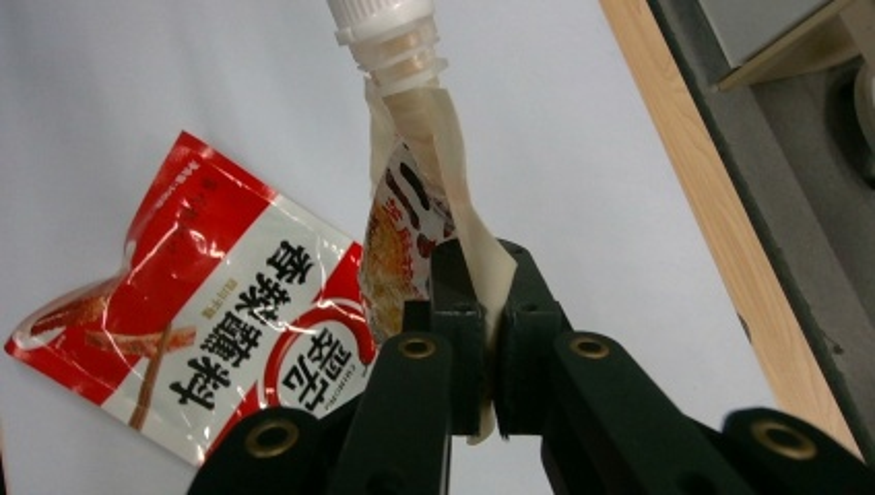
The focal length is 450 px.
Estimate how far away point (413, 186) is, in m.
0.100
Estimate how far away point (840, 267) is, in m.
1.290
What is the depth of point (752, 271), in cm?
42.0
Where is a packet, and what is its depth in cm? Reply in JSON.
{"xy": [219, 333], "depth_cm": 26.0}
